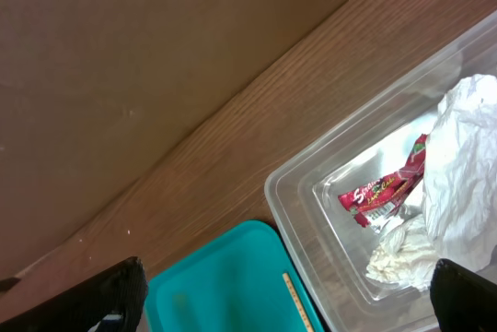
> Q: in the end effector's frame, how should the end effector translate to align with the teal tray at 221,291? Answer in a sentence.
Move 4.1 inches to the left and 11.7 inches down to align with the teal tray at 221,291.
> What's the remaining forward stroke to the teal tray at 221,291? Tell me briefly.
It's 10.3 inches.
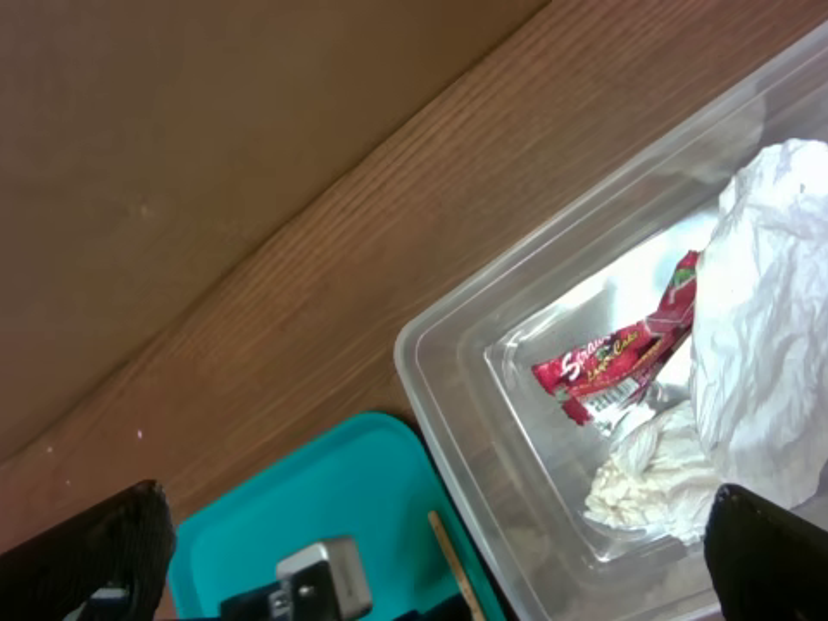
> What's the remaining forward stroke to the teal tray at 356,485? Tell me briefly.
It's 10.7 inches.
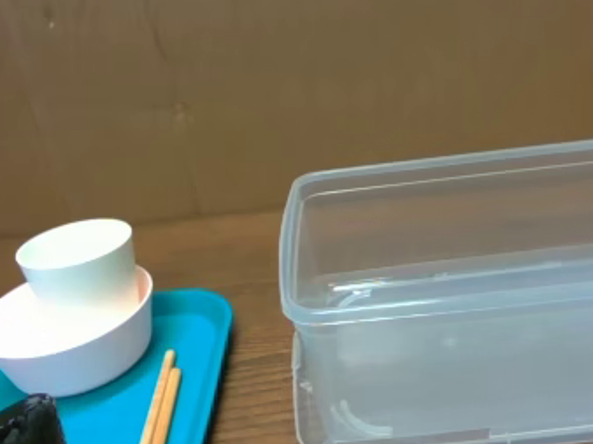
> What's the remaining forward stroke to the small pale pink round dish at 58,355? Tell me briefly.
It's 8.4 inches.
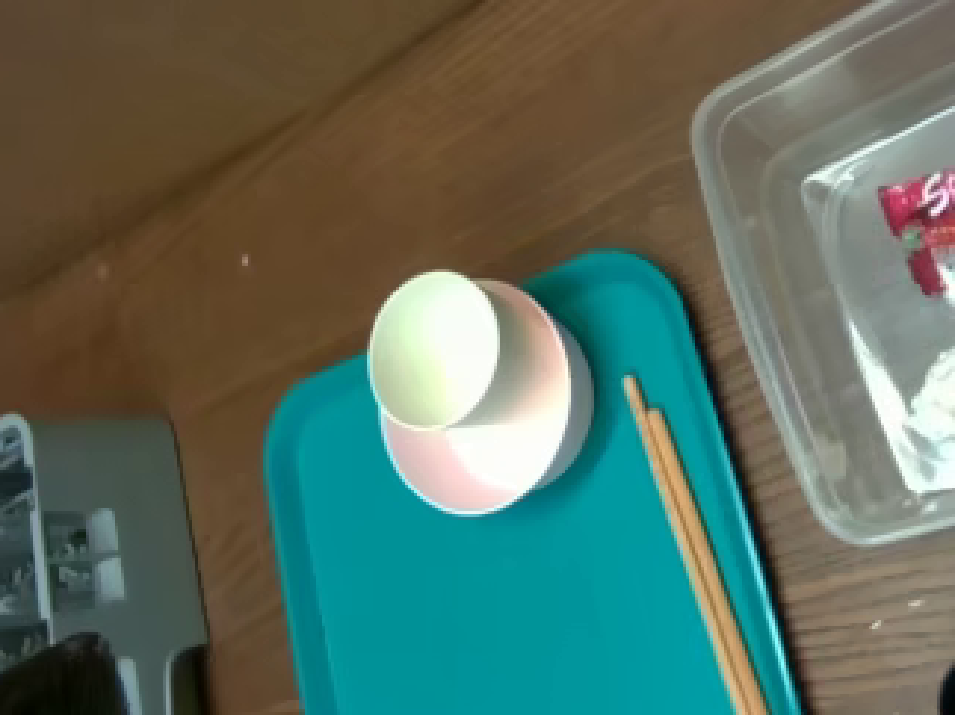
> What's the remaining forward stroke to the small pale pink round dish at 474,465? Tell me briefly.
It's 13.6 inches.
